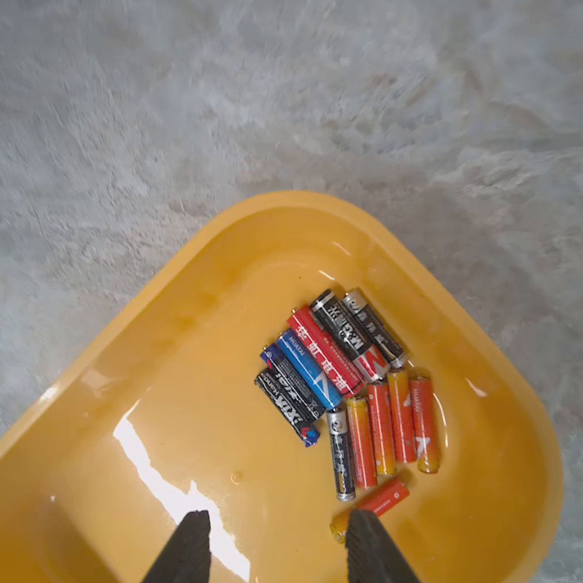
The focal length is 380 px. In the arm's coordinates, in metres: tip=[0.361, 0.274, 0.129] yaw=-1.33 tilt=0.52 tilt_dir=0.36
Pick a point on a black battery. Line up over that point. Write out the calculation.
Black battery: at (338, 414)
Going straight down, the gripper lands at: (294, 423)
Offset right in the picture ≈ 0.023 m
Offset up in the picture ≈ 0.005 m
Picture right, in the arm's axes = (cos(yaw), sin(yaw)) = (cos(-1.33), sin(-1.33)) = (0.238, -0.971)
Picture up, in the arm's axes = (-sin(yaw), cos(yaw)) = (0.971, 0.238)
Move = offset right × picture right + offset up × picture up = 0.023 × (0.238, -0.971) + 0.005 × (0.971, 0.238) = (0.010, -0.021) m
New position = tip + move = (0.361, 0.274) + (0.010, -0.021) = (0.371, 0.253) m
Length of the move = √(0.010² + (-0.021)²) = 0.023 m
Already lined up (within 0.02 m)? 0.023 ≥ 0.02, so no
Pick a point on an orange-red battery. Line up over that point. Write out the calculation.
Orange-red battery: at (426, 438)
Going straight down, the gripper lands at: (294, 423)
Offset right in the picture ≈ 0.066 m
Offset up in the picture ≈ -0.005 m
Picture right, in the arm's axes = (cos(yaw), sin(yaw)) = (cos(-1.33), sin(-1.33)) = (0.238, -0.971)
Picture up, in the arm's axes = (-sin(yaw), cos(yaw)) = (0.971, 0.238)
Move = offset right × picture right + offset up × picture up = 0.066 × (0.238, -0.971) + (-0.005) × (0.971, 0.238) = (0.011, -0.065) m
New position = tip + move = (0.361, 0.274) + (0.011, -0.065) = (0.372, 0.209) m
Length of the move = √(0.011² + (-0.065)²) = 0.066 m
Already lined up (within 0.02 m)? 0.066 ≥ 0.02, so no
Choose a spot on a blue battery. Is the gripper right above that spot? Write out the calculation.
Blue battery: at (300, 357)
Going straight down, the gripper lands at: (294, 423)
Offset right in the picture ≈ 0.003 m
Offset up in the picture ≈ 0.032 m
Picture right, in the arm's axes = (cos(yaw), sin(yaw)) = (cos(-1.33), sin(-1.33)) = (0.238, -0.971)
Picture up, in the arm's axes = (-sin(yaw), cos(yaw)) = (0.971, 0.238)
Move = offset right × picture right + offset up × picture up = 0.003 × (0.238, -0.971) + 0.032 × (0.971, 0.238) = (0.032, 0.005) m
New position = tip + move = (0.361, 0.274) + (0.032, 0.005) = (0.393, 0.279) m
Length of the move = √(0.032² + 0.005²) = 0.032 m
Lined up (within 0.02 m)? 0.032 ≥ 0.02, so no
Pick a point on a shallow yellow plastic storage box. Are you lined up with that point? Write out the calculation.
Shallow yellow plastic storage box: at (155, 436)
Going straight down, the gripper lands at: (294, 423)
Offset right in the picture ≈ -0.077 m
Offset up in the picture ≈ -0.011 m
Picture right, in the arm's axes = (cos(yaw), sin(yaw)) = (cos(-1.33), sin(-1.33)) = (0.238, -0.971)
Picture up, in the arm's axes = (-sin(yaw), cos(yaw)) = (0.971, 0.238)
Move = offset right × picture right + offset up × picture up = -0.077 × (0.238, -0.971) + (-0.011) × (0.971, 0.238) = (-0.029, 0.072) m
New position = tip + move = (0.361, 0.274) + (-0.029, 0.072) = (0.332, 0.346) m
Length of the move = √((-0.029)² + 0.072²) = 0.078 m
Lined up (within 0.02 m)? 0.078 ≥ 0.02, so no
